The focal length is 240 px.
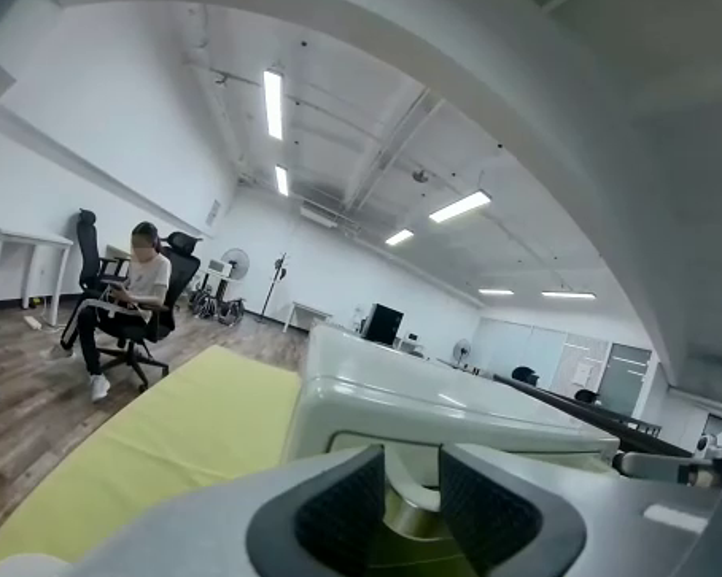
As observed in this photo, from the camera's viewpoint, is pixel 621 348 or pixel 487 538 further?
pixel 621 348

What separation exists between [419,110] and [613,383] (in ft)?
19.09

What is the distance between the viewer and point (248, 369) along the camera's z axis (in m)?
0.78

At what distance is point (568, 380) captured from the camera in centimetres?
363.1

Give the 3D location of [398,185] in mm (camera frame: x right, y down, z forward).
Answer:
(661, -2016, 4541)

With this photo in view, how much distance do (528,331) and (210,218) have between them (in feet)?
25.44

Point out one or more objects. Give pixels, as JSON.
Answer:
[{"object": "door handle", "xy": [412, 484]}]

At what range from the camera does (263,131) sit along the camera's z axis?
3.83 metres

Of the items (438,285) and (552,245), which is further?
(438,285)

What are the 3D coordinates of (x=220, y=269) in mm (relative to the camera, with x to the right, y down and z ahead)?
(-2849, -442, 4770)

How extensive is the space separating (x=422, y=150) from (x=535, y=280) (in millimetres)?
3966

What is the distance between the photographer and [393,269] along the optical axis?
245.09 inches

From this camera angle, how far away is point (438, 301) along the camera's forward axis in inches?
241.61

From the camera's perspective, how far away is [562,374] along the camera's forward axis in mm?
3803

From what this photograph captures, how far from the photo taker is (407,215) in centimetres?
548.2

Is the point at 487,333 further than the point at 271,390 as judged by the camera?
Yes

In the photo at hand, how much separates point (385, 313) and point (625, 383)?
491.2cm

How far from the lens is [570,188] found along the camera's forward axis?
3.573 ft
